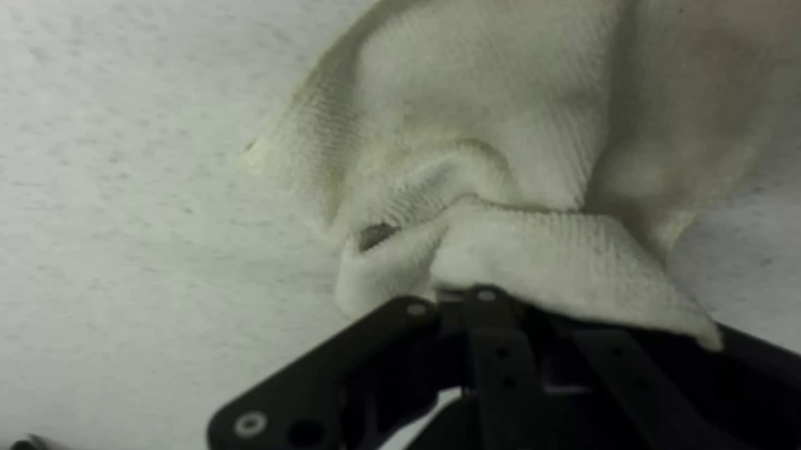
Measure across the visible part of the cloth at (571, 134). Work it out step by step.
Physical size ≈ 14.3 cm
Endpoints: (288, 107), (759, 153)
Apparent size = √((759 - 288)² + (153 - 107)²) = 473 px
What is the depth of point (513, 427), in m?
0.076
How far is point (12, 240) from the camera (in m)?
0.207
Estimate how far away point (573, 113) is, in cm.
13.6
